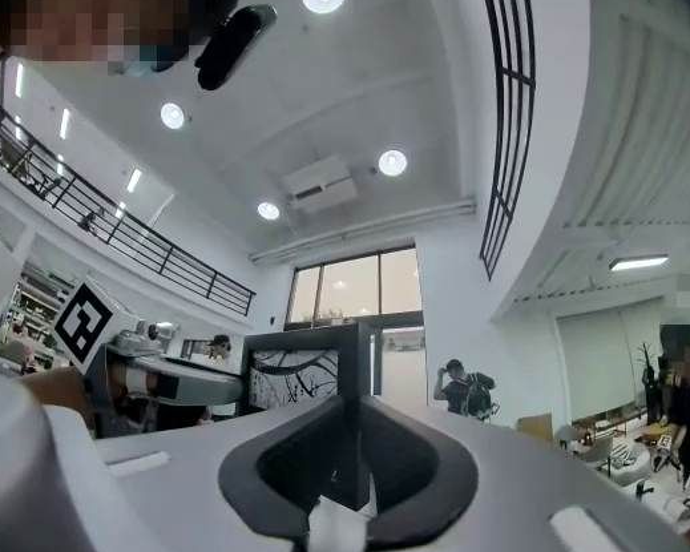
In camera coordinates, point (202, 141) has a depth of 384.5 cm.
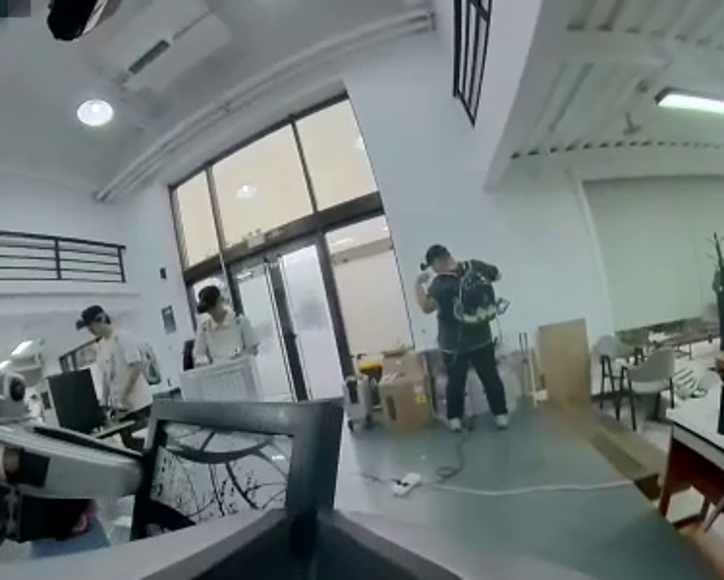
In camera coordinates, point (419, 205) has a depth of 370.2 cm.
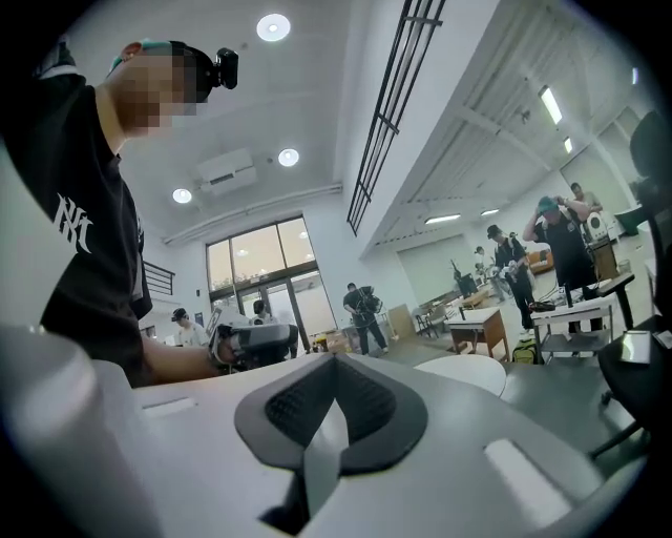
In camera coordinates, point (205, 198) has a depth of 384.6 cm.
